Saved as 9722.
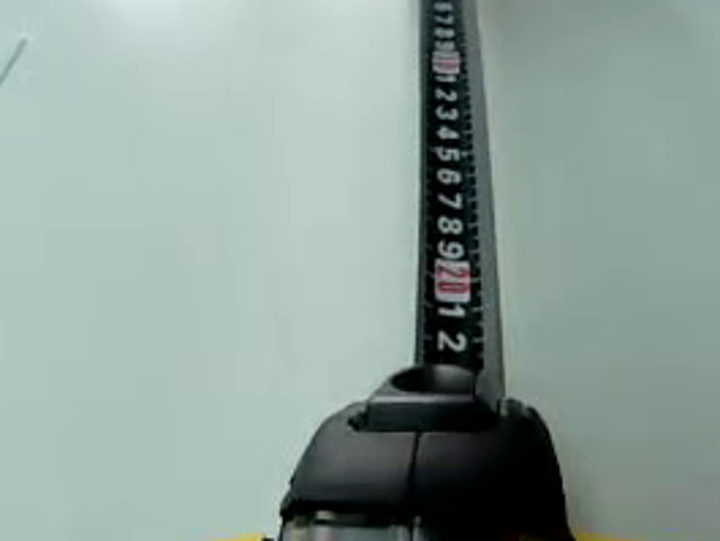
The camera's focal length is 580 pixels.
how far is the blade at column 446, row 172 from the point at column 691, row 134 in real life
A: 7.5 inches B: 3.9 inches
B
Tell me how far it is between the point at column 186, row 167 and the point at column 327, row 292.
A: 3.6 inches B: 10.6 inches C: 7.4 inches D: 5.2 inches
A
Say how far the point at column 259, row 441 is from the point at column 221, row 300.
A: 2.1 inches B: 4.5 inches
A
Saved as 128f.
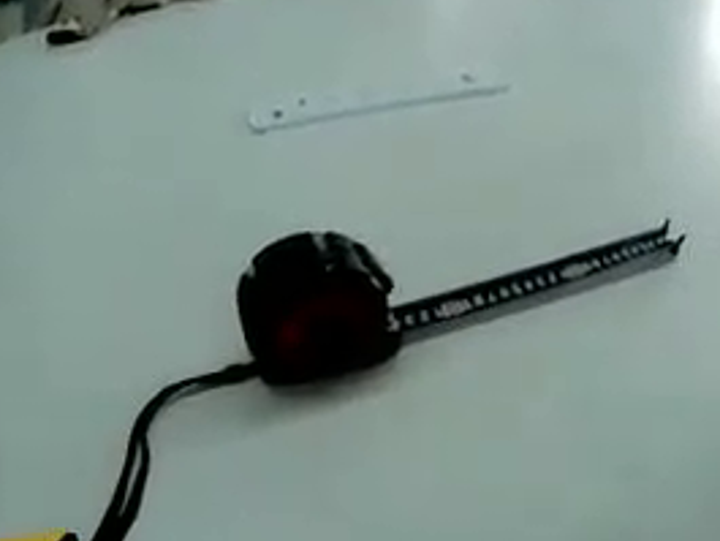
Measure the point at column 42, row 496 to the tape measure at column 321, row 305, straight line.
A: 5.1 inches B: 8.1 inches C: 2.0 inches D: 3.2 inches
B
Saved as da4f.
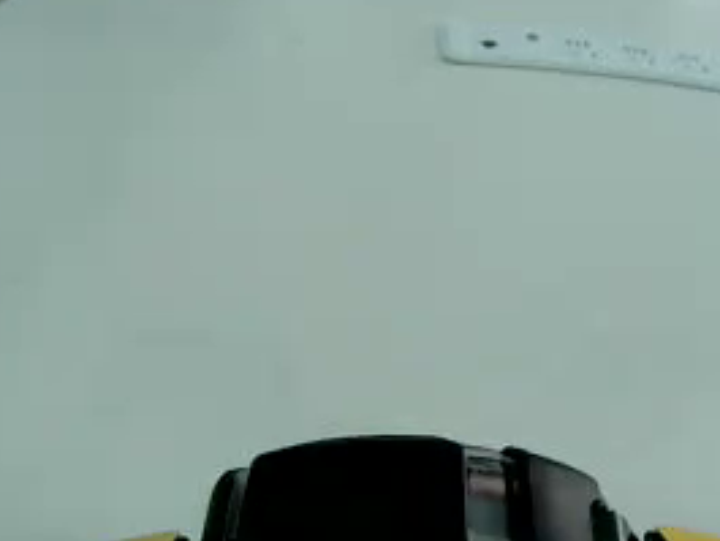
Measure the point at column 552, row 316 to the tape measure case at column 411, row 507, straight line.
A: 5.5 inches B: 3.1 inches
A
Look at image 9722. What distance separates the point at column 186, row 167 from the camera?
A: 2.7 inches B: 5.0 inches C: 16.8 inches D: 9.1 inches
D
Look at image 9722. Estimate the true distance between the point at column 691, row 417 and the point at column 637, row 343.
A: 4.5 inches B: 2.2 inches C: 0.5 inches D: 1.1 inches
D
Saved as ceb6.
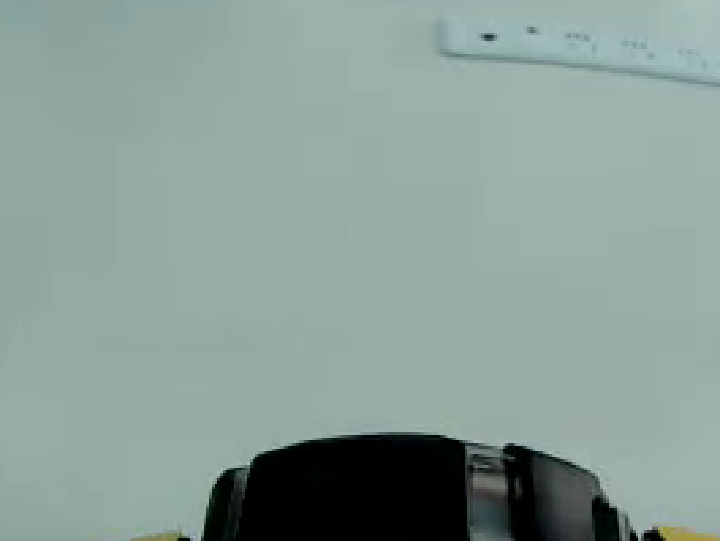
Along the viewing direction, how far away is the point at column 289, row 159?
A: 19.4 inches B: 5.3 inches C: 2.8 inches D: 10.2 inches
D
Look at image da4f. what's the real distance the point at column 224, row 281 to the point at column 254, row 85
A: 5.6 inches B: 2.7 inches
A
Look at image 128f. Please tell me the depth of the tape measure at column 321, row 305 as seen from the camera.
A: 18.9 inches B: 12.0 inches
B
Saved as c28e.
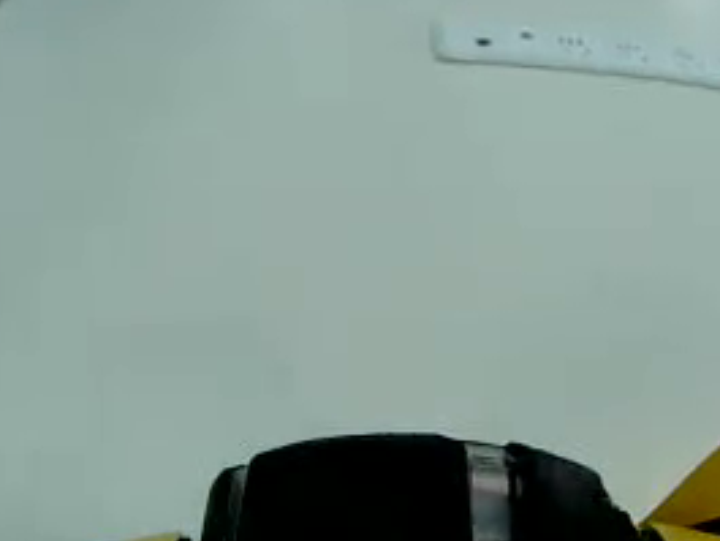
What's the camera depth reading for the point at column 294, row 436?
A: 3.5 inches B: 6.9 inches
B
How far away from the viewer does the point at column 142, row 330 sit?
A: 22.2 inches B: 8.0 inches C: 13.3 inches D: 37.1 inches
B
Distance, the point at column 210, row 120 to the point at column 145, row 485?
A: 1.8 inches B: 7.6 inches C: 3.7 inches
B
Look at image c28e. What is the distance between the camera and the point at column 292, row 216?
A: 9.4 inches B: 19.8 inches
A
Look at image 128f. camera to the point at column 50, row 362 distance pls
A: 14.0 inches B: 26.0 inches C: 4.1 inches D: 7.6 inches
A
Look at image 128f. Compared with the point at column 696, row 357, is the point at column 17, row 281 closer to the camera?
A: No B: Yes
A
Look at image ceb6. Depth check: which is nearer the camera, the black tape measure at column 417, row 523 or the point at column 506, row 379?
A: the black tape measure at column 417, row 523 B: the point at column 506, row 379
A
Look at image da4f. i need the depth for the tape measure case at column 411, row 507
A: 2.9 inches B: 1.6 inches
A
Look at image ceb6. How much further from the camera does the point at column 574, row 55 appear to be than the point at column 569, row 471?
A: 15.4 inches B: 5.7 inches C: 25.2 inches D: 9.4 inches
D
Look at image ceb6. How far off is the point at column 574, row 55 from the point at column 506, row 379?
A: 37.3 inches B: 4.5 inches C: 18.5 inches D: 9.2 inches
D
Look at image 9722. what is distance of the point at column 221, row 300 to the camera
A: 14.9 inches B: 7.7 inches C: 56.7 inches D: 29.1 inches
B
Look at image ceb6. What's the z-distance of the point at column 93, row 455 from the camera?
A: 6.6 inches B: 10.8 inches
A
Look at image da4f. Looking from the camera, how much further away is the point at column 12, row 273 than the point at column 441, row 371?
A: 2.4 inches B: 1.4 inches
B
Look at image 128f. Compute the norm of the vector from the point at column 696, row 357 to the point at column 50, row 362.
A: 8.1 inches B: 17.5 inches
B
